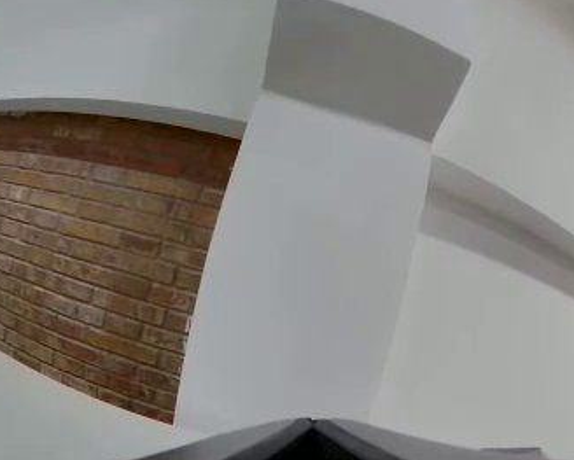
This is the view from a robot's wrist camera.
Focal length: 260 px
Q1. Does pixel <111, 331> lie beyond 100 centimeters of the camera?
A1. nope

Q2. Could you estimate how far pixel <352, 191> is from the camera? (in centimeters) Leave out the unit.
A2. 53.6

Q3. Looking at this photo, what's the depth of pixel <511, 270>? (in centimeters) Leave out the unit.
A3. 72.7

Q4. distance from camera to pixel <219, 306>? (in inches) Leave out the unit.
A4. 19.0

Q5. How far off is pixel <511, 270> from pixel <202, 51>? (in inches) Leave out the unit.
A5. 45.0

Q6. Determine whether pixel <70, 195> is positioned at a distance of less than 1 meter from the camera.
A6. yep

